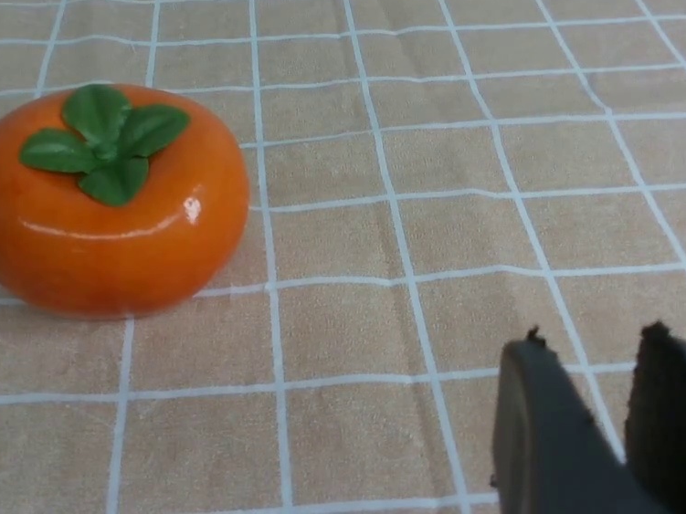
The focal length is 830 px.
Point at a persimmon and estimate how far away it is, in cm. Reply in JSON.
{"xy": [105, 208], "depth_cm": 24.3}
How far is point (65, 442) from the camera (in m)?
0.245
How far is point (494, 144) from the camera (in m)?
0.337
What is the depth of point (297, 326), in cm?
27.3
